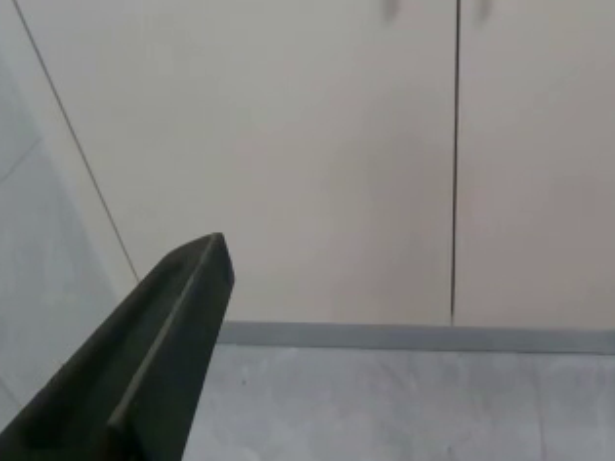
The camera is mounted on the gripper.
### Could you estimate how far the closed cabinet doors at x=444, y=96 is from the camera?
62.9 cm

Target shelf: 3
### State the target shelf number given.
Shelf 3

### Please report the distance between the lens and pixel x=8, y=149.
71.5 cm

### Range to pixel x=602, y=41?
55.7 cm

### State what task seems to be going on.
Possibly approaching a cabinet; the task is unclear.

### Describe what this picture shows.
A dark, tapered gripper finger reaches in from the lower left in front of pale closed cabinet doors with a grey strip and a grey surface below them.

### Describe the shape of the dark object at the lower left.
It is long and angular, tapering toward a blunt tip.

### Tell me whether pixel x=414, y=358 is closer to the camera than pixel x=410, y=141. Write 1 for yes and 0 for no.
0

